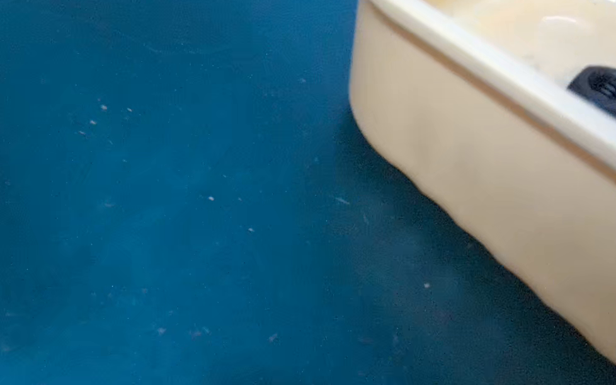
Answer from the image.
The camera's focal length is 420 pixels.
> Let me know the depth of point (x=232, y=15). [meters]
0.229 m
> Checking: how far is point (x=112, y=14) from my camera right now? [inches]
8.7 in
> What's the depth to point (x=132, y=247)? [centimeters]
14.4 cm
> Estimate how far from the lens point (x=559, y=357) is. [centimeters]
14.8 cm
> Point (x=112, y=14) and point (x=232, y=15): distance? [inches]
2.6 in
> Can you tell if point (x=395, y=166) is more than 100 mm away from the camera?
yes
